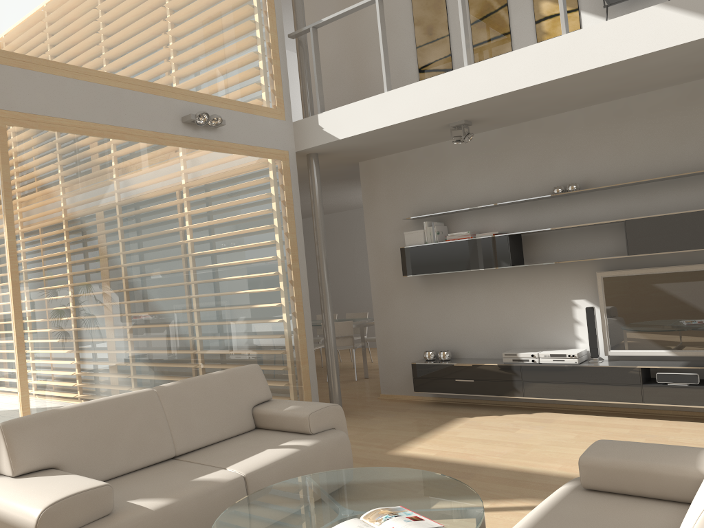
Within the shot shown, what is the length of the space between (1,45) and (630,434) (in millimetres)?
5235

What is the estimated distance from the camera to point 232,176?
542cm

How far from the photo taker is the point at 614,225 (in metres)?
5.29

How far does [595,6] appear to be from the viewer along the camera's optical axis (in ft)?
17.4

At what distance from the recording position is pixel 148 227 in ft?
15.5

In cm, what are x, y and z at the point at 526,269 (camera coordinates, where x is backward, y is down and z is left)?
(-581, 6, -166)

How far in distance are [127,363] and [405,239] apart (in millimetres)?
3027

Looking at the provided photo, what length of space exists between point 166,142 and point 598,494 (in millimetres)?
3975

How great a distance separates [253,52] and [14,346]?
3.36 meters

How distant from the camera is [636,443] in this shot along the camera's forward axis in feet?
8.64

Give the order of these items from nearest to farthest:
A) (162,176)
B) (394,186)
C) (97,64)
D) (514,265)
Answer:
1. (97,64)
2. (162,176)
3. (514,265)
4. (394,186)

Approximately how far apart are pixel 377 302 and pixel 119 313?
3.15 m

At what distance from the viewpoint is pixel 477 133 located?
606 cm

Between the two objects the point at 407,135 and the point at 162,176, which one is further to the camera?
the point at 407,135

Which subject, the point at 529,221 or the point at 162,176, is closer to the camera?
the point at 162,176

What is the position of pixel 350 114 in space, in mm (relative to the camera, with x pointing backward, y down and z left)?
(-5645, -1384, 16)

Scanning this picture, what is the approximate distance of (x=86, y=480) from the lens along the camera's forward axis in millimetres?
2863

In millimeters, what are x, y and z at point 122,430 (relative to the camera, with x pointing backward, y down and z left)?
(-3458, 946, 1301)

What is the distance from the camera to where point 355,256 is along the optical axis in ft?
39.0

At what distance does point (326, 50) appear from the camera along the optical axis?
7.21 m

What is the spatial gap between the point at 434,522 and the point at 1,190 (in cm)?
334

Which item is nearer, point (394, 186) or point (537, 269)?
point (537, 269)

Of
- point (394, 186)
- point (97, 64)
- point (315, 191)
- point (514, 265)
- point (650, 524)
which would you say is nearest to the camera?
point (650, 524)
